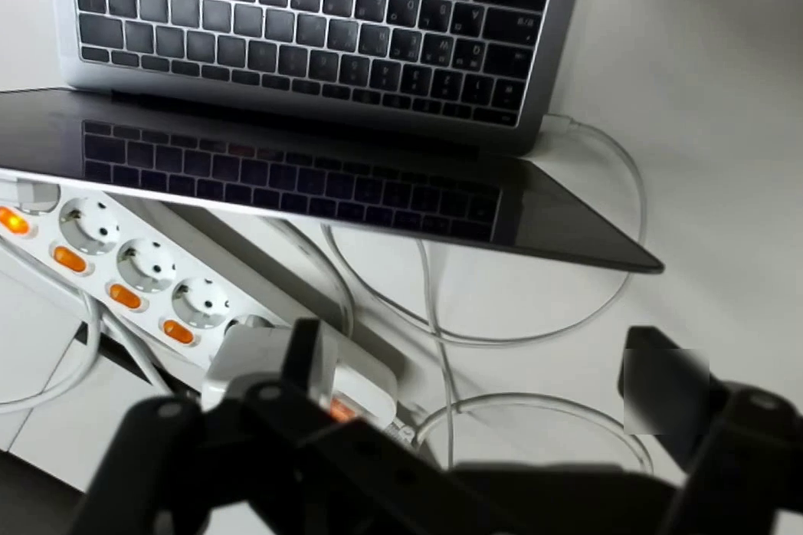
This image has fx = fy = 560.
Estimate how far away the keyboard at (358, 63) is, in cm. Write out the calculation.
True span ≈ 27.1 cm
Endpoints: (98, 63), (531, 63)
Apparent span = 531 − 98 = 433 px
Depth = focal length × true span ÷ apparent span = 560 × 27.1 ÷ 433 = 35.0 cm
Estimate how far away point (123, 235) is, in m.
0.368
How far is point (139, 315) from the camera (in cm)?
39.0
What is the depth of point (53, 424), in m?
0.500
